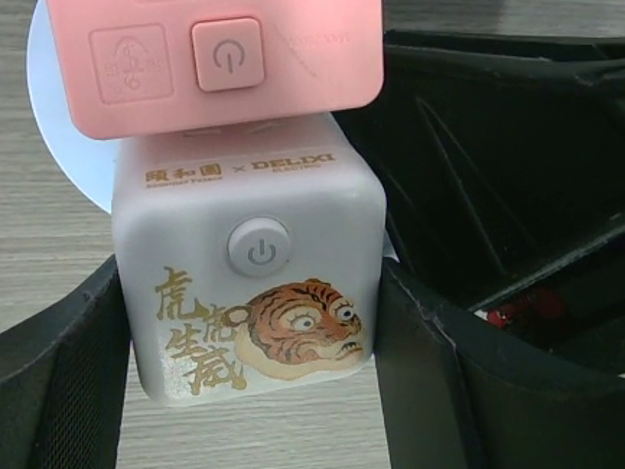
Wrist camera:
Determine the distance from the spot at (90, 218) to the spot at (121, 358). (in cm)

9.0cm.

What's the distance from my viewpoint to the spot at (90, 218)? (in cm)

20.0cm.

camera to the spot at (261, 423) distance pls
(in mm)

262mm.

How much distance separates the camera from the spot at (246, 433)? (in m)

0.262m.

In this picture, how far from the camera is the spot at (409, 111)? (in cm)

13.1cm.

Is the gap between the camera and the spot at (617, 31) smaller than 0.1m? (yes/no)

No.

